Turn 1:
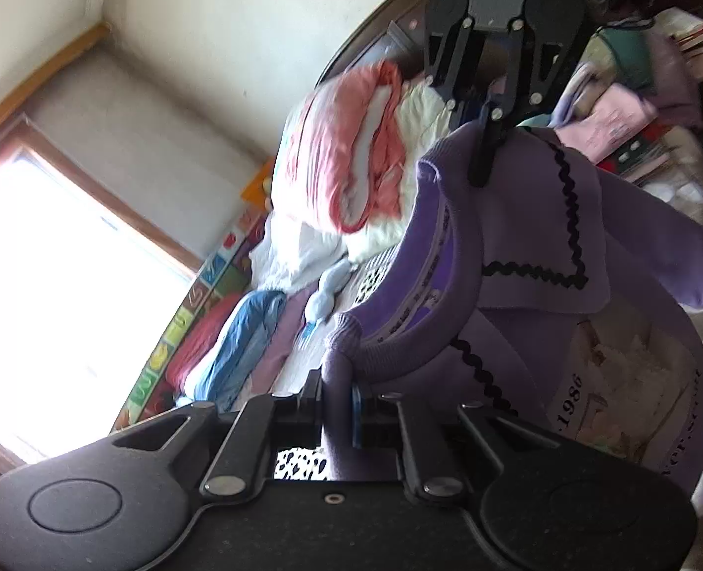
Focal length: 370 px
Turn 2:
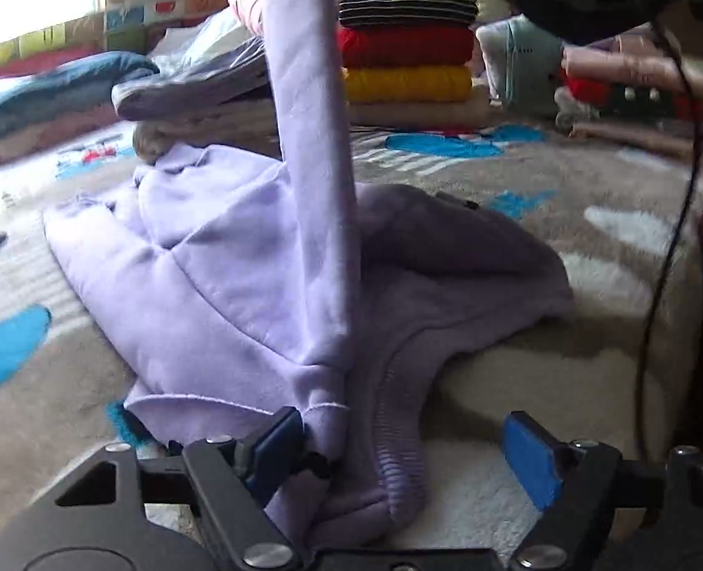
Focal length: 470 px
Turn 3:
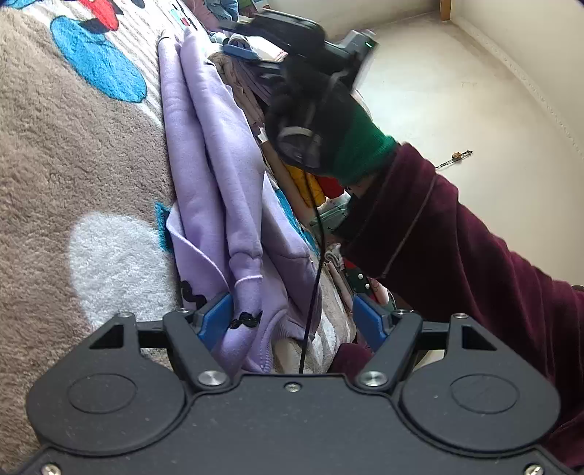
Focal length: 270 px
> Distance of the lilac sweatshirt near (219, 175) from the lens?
approx. 0.17 m
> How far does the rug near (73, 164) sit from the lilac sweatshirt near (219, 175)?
approx. 0.10 m
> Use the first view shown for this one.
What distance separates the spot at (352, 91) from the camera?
approx. 1.06 m
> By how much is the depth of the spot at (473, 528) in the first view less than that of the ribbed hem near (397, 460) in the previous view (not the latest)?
0.09 m
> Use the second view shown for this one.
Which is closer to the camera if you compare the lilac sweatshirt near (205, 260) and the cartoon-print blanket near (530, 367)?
the cartoon-print blanket
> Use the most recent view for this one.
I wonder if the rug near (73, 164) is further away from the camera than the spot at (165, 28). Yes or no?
no
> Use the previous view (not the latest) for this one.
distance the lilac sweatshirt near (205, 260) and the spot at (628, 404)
approx. 0.21 m
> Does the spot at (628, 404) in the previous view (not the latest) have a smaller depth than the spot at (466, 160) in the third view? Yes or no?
yes
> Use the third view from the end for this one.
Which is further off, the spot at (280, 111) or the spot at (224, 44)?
the spot at (280, 111)
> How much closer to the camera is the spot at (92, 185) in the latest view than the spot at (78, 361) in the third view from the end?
1.27 m
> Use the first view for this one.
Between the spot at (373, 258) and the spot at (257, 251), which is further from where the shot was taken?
the spot at (257, 251)
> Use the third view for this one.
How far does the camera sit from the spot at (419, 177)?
approx. 0.22 m
